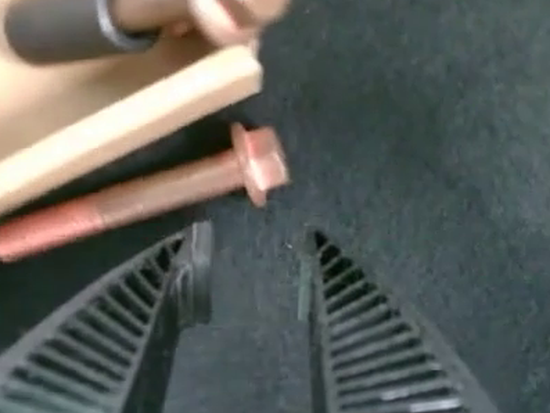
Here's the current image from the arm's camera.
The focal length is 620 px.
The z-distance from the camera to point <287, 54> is one hundred fifty-two millimetres.
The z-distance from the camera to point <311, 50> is one hundred fifty-two millimetres.
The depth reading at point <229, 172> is one hundred forty-three millimetres.
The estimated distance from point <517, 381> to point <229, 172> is eighty-seven millimetres.
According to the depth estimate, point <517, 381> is one hundred fifty-eight millimetres from the camera.
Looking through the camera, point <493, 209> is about one hundred fifty-five millimetres away.
